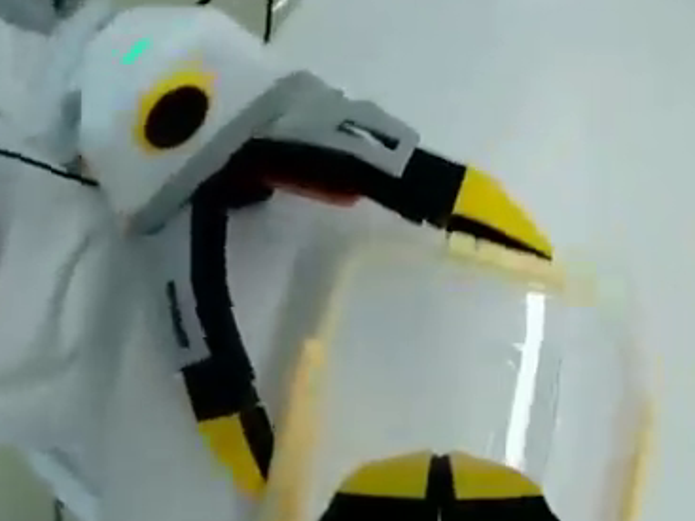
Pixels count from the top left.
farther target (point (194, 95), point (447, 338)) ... point (447, 338)
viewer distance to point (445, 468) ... 0.093 metres
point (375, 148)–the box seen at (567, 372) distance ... 0.158 metres
